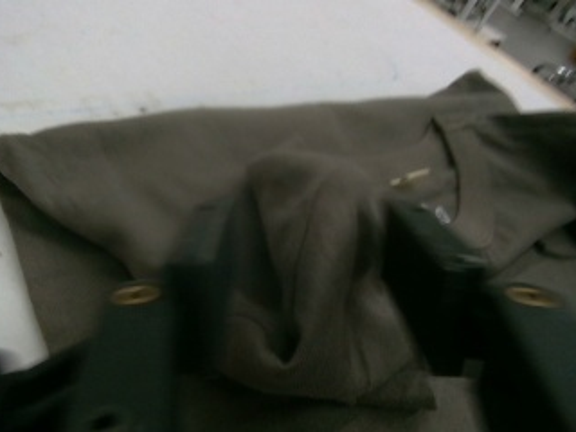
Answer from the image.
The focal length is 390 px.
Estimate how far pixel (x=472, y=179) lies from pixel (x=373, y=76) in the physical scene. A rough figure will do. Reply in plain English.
The distance from pixel (x=373, y=76) to pixel (x=472, y=179) is 5 in.

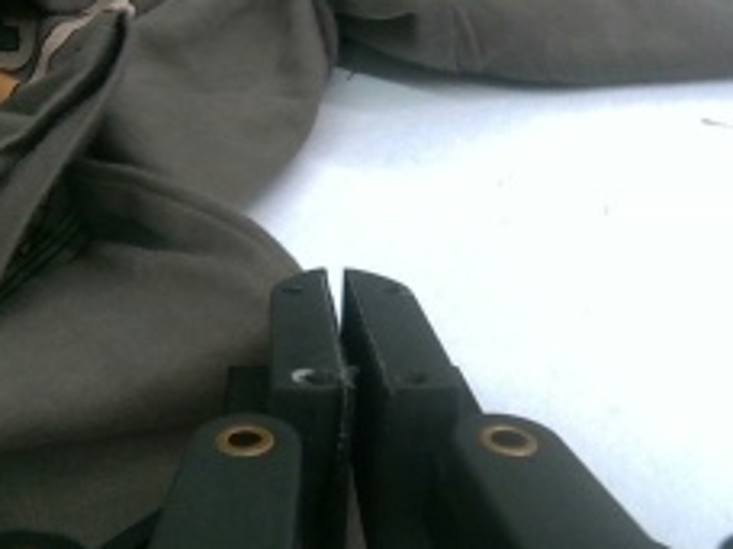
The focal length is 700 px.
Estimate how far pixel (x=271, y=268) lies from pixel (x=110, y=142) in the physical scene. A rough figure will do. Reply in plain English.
The distance from pixel (x=110, y=142) to pixel (x=271, y=268) is 2 in.

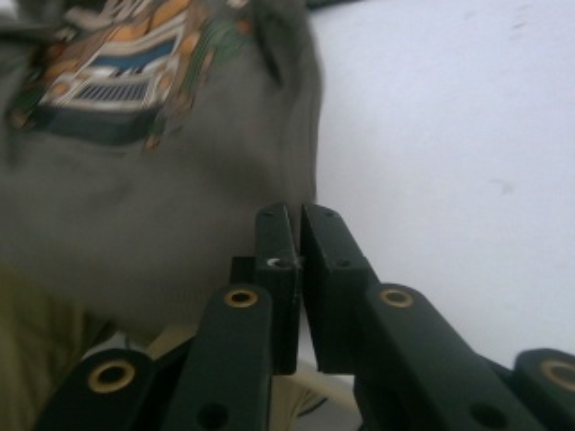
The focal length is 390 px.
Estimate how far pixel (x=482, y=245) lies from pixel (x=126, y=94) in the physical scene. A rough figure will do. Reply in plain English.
The distance from pixel (x=126, y=94) to pixel (x=482, y=245) is 7 in.

